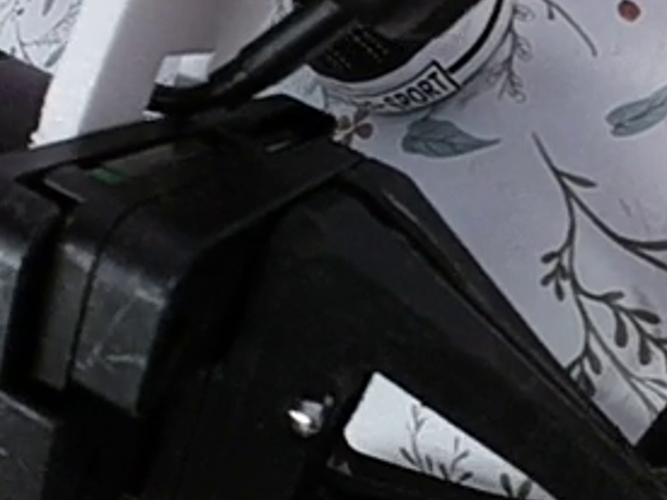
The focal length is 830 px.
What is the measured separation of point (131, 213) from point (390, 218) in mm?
47

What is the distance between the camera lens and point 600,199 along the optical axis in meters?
0.194

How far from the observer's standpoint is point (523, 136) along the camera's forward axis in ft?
0.705

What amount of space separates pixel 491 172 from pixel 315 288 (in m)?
0.128

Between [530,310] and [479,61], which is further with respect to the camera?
[479,61]

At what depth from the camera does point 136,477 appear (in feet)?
0.366

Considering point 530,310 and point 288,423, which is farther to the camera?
point 530,310

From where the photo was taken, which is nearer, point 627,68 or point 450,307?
point 450,307

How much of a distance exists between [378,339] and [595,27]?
148mm

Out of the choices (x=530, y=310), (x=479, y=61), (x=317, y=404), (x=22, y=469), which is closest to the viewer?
(x=22, y=469)

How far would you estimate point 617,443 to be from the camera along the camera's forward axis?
0.379ft

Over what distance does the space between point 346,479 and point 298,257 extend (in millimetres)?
51

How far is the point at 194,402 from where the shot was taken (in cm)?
10.7

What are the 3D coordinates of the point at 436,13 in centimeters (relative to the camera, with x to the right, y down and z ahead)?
(1.2, -3.0, 10.2)

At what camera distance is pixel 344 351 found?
10.2cm

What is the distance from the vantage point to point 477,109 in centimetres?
22.8

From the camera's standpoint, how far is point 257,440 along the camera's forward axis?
10.8 centimetres

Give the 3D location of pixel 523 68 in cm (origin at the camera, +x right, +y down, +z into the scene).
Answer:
(5.2, -5.1, 22.4)

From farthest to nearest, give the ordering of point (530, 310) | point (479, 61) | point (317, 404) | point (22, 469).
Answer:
point (479, 61)
point (530, 310)
point (317, 404)
point (22, 469)

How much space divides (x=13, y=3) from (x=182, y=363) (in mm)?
470

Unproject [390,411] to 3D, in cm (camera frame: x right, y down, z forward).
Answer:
(1.4, 4.2, 21.0)

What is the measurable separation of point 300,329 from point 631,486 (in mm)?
54

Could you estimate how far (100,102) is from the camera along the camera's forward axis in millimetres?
102
